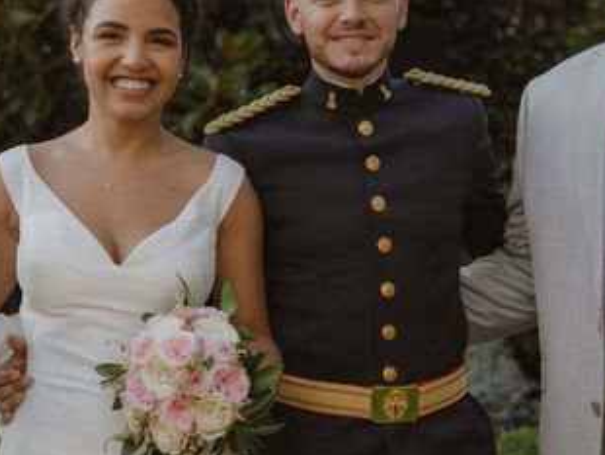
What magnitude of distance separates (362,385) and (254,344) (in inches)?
11.3

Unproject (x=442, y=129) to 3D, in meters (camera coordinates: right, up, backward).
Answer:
(0.36, 0.25, -3.27)

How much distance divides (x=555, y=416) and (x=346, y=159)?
822 millimetres

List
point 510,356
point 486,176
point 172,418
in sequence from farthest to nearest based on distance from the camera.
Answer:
point 510,356, point 486,176, point 172,418

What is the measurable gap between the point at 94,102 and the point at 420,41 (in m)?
3.52

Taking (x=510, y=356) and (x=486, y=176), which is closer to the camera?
(x=486, y=176)

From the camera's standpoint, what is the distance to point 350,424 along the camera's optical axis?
3098 mm

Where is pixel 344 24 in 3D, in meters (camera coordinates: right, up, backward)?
(0.10, 0.50, -3.13)

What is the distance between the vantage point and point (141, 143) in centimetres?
319

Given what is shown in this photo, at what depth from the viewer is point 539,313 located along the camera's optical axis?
3.25 meters

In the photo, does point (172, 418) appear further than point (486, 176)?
No

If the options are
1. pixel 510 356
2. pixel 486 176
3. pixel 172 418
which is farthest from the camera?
pixel 510 356

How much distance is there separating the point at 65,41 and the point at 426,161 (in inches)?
121

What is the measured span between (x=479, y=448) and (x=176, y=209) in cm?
95

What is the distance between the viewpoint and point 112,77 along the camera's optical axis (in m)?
3.08

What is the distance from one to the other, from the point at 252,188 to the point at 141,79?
39cm

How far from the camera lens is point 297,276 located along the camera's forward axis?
315 centimetres

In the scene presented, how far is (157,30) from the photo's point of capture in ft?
10.1

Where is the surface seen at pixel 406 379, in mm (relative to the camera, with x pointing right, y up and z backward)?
(255, -373, -3116)

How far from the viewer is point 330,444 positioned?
309cm

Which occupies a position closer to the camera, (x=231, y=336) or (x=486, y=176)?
(x=231, y=336)

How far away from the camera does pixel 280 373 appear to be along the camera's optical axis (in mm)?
2890

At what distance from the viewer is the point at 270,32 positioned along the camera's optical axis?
575 centimetres
